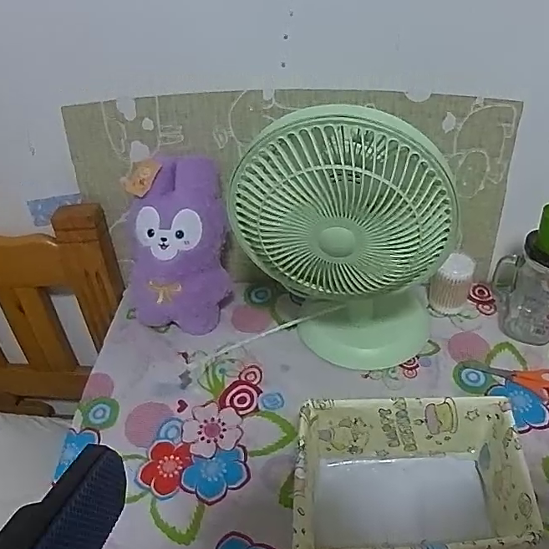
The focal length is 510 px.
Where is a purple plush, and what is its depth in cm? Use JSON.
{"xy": [179, 221], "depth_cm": 60.1}
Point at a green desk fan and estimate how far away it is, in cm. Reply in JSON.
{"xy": [341, 198], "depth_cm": 42.5}
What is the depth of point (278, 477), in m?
0.502
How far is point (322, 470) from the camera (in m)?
0.498
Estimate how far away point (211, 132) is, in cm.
60.5
